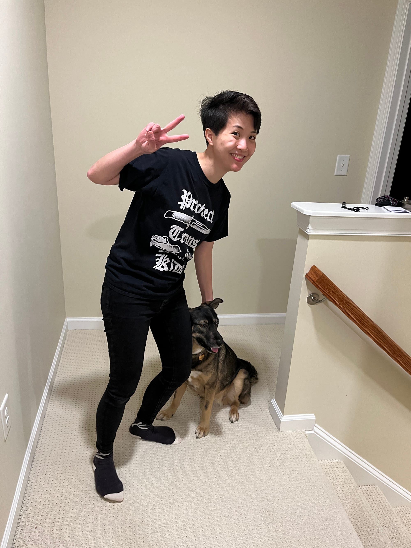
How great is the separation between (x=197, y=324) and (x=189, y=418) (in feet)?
1.94

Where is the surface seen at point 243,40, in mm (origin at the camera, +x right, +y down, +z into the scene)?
(221, -1355, 2289)

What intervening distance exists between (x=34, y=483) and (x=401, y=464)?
6.05 ft

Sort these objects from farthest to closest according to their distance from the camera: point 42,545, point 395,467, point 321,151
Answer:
point 321,151 → point 395,467 → point 42,545

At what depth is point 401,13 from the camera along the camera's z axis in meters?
2.33

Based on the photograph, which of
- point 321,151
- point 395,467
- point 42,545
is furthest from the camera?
point 321,151

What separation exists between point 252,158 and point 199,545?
206 centimetres

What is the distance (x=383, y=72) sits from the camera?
247cm

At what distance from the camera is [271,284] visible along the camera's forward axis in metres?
2.88

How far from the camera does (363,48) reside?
241cm

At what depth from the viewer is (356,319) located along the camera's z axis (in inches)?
66.0

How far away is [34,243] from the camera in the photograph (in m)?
1.78

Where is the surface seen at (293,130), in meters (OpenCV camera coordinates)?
(0.56, -0.91, 2.52)

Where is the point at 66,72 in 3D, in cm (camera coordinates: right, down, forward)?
(-77, -112, 219)

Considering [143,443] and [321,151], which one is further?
[321,151]

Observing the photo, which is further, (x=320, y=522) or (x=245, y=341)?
(x=245, y=341)

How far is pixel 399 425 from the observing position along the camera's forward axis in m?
2.04

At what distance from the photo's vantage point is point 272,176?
2.59 m

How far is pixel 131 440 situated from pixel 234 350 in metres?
0.99

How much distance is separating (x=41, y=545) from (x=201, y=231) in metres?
1.17

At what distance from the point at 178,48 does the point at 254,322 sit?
187 cm

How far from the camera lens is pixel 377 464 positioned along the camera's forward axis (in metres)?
2.12

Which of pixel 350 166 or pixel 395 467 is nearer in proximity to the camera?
pixel 395 467
